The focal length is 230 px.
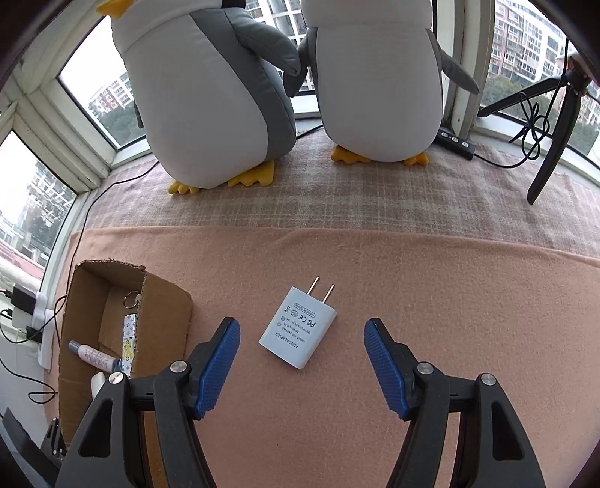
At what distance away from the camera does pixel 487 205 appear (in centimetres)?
17.3

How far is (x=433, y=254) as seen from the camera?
16.9cm

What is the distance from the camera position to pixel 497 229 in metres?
0.164

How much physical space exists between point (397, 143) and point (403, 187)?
1.71 inches

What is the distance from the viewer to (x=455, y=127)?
0.208 metres

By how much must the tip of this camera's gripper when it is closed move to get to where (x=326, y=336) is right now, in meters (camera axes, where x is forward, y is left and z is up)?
(0.034, -0.017, -0.019)

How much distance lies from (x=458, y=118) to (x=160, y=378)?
1.151 feet

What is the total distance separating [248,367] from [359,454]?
110 mm

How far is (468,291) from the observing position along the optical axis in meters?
0.150

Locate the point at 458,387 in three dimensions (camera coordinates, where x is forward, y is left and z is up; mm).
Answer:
(62, -58, -47)

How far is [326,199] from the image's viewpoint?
0.700 feet

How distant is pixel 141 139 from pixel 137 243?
0.922ft

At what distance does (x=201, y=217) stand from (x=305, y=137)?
159mm

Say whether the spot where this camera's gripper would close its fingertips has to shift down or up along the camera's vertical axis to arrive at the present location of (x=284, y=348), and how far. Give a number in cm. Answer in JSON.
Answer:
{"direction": "down", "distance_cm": 2.1}

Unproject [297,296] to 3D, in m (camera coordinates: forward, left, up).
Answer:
(0.156, 0.003, -0.024)

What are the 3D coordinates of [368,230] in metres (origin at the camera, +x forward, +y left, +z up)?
(0.189, -0.057, 0.026)

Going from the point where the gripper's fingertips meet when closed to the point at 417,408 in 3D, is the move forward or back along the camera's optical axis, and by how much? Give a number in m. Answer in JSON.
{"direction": "back", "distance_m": 0.073}

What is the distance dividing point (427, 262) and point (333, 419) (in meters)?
0.140

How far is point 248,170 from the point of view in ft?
0.779

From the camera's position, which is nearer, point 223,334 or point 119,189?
point 223,334

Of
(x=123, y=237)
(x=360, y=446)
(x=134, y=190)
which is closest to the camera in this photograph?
(x=360, y=446)

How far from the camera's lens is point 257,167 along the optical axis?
0.774ft

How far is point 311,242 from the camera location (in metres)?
0.196

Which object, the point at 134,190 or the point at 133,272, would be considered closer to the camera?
the point at 133,272

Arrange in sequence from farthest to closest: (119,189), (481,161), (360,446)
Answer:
1. (119,189)
2. (481,161)
3. (360,446)

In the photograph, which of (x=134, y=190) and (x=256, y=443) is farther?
(x=134, y=190)

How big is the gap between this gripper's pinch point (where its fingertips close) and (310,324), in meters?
0.019
